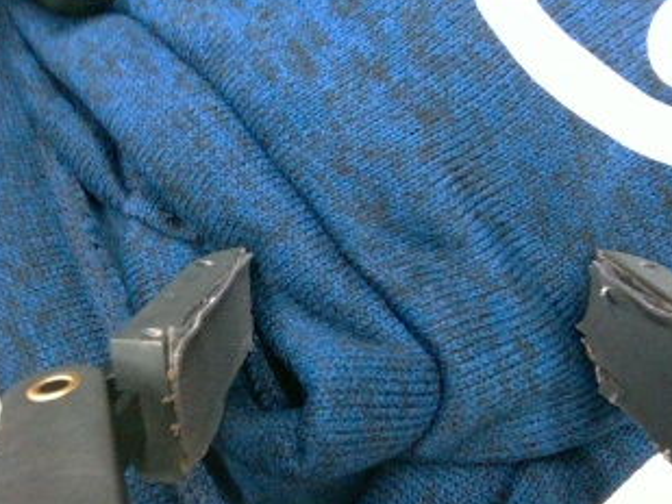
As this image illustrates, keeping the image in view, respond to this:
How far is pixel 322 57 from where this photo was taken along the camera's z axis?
11.9cm

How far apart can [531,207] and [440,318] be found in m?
0.035

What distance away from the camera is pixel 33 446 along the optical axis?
0.054 m

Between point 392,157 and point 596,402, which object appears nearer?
point 596,402

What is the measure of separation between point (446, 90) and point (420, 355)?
65 mm

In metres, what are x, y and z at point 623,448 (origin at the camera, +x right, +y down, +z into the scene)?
(0.056, 0.039, 0.088)

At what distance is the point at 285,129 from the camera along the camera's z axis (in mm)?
116

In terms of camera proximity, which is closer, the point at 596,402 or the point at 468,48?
the point at 596,402

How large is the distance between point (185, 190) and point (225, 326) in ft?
0.148

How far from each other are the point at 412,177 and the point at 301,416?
6.0 centimetres

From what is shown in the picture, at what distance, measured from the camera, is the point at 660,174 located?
10.7 centimetres

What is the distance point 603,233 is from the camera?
0.096m

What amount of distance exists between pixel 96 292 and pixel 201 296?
0.043 meters

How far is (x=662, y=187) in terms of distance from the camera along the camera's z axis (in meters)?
0.105

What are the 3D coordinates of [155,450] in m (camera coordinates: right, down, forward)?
(-0.025, 0.028, 0.068)

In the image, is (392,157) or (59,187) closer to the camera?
(392,157)

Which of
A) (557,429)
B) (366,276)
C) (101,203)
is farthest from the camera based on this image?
(101,203)

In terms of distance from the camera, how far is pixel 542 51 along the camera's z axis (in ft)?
0.381

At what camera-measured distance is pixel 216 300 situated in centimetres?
7.9

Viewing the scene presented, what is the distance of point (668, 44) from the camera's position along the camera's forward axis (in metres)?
0.111

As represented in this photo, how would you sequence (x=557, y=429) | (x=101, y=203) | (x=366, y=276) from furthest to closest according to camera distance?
(x=101, y=203) > (x=366, y=276) > (x=557, y=429)

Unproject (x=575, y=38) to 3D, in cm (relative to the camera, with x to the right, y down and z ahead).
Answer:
(6.2, -5.5, 11.6)

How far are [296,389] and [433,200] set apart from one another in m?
0.053
